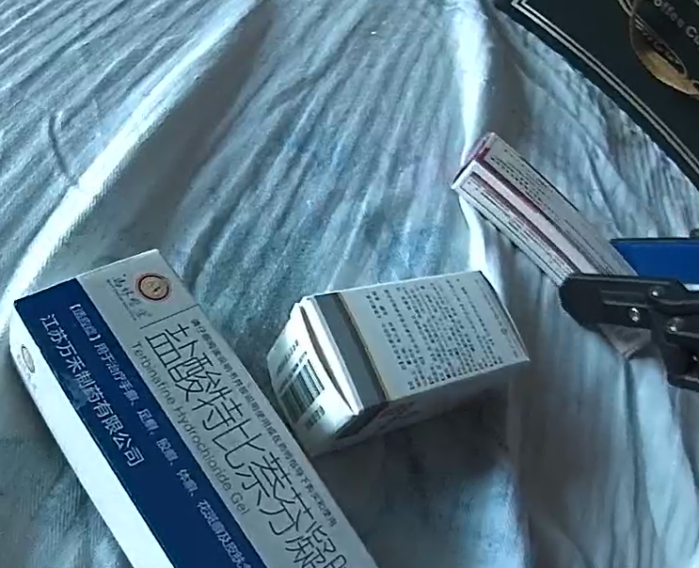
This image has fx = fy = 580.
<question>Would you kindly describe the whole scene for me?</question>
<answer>Several boxes are on a wrinkled, pale fabric, including a blue and white medicine box with Chinese text and a smaller white box with a barcode. At the right, a black gripper with a blue part is at a slim white box with reddish edges. A dark item with a gold emblem is partly visible in the top right corner.</answer>
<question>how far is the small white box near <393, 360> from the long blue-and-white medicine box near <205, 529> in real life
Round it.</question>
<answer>5 centimeters</answer>
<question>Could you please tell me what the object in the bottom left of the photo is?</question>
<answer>It is a medicine box labelled Terbinafine Hydrochloride Gel.</answer>
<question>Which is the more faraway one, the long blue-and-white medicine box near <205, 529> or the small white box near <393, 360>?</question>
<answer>the small white box</answer>
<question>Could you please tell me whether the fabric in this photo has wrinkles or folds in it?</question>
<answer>Yes, the fabric is visibly wrinkled and folded.</answer>
